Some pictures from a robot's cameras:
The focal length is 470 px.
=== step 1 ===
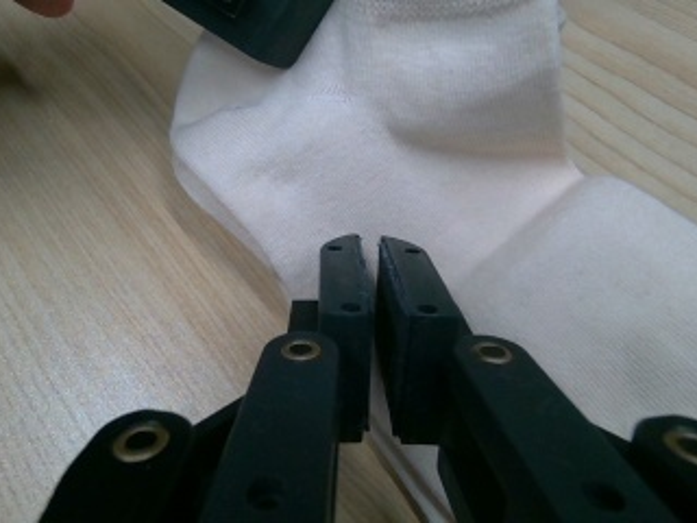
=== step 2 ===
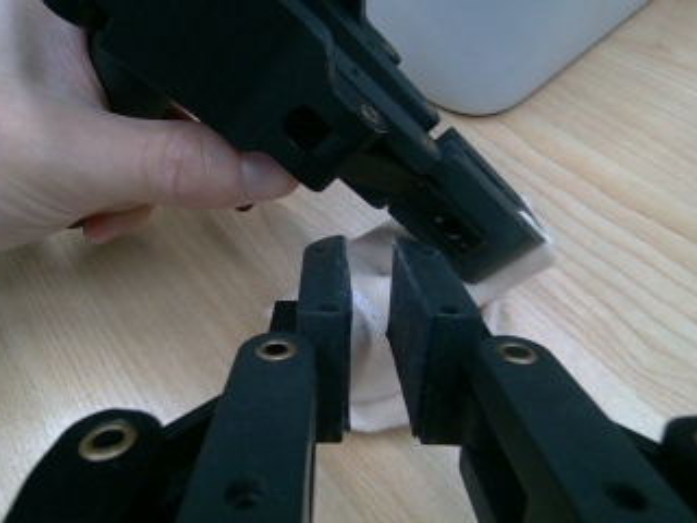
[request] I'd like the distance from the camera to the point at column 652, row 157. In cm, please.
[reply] 21.0 cm
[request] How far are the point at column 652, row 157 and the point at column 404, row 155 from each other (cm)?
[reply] 15.9 cm
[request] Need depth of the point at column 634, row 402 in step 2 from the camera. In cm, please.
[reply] 15.3 cm
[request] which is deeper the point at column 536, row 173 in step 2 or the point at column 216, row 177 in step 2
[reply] The point at column 536, row 173 in step 2
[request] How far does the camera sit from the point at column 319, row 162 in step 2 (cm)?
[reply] 9.9 cm
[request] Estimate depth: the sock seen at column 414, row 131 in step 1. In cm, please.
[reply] 10.4 cm
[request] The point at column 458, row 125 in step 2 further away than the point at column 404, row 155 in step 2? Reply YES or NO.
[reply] YES
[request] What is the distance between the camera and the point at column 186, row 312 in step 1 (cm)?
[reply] 11.5 cm
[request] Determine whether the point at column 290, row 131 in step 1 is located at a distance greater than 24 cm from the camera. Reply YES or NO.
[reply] NO
